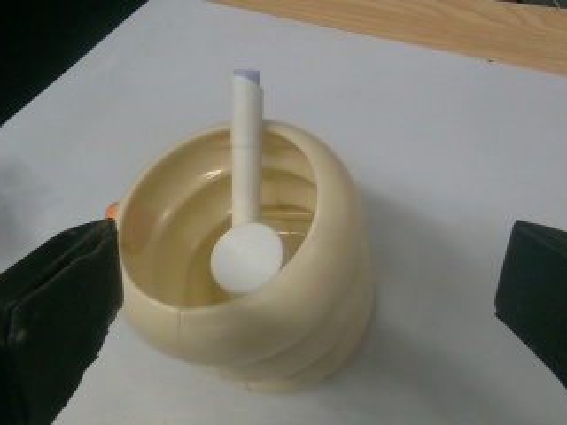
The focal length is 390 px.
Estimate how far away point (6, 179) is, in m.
0.361
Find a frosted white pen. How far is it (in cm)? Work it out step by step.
Pixel: (247, 124)
Edge pixels: (233, 147), (261, 147)
Size in the image = 261 - 233 = 28 px
True size ≈ 1.1 cm
Distance from the camera = focal length × true size / size in the image = 390 × 1.1 / 28 = 15.3 cm
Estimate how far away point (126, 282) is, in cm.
13.5
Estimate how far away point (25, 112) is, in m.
0.417
